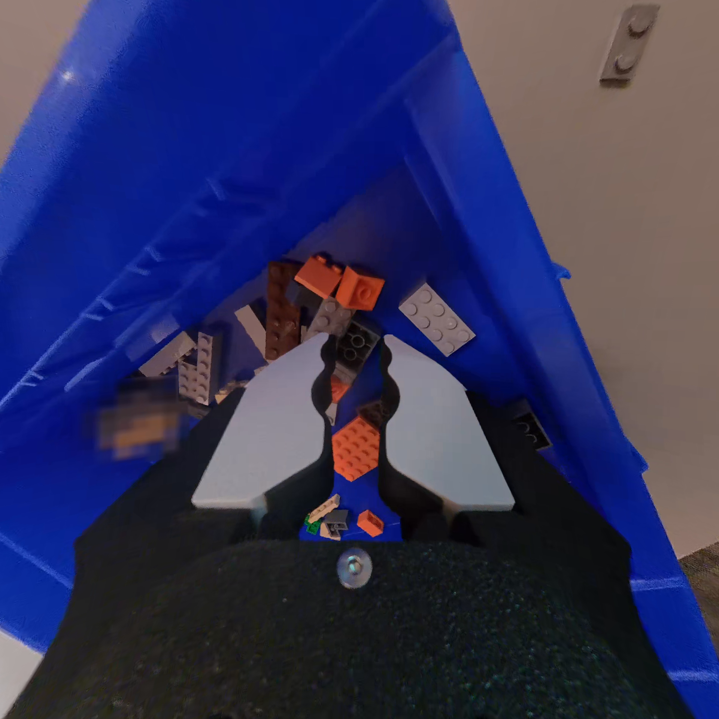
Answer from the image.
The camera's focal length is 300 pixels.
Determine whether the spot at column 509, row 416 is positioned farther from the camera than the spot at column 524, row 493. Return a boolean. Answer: True
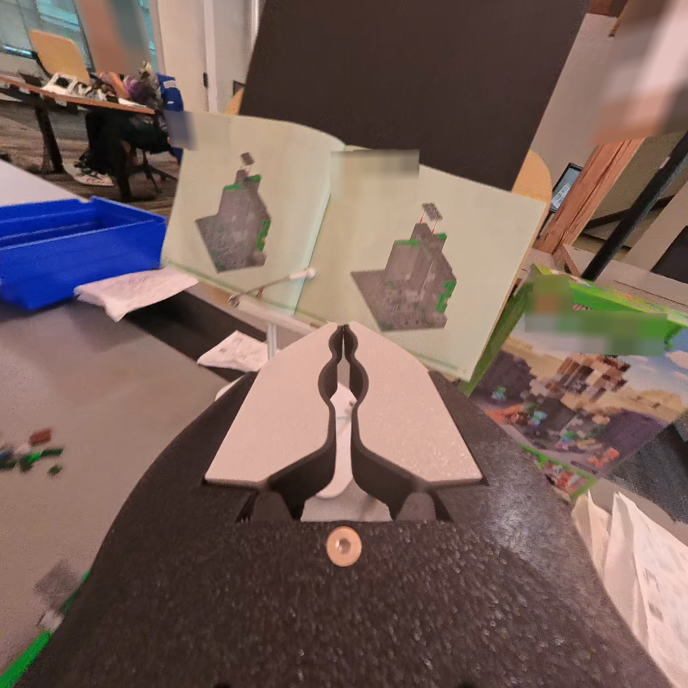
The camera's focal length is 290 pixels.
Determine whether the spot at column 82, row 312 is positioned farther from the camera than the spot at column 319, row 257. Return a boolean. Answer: True
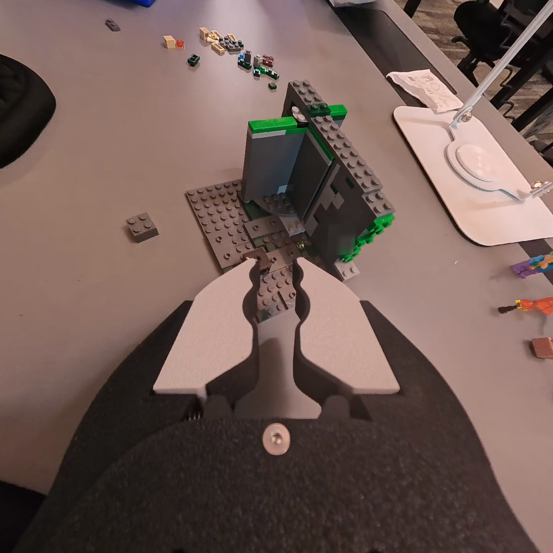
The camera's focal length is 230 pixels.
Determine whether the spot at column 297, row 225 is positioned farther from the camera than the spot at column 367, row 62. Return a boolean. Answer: False
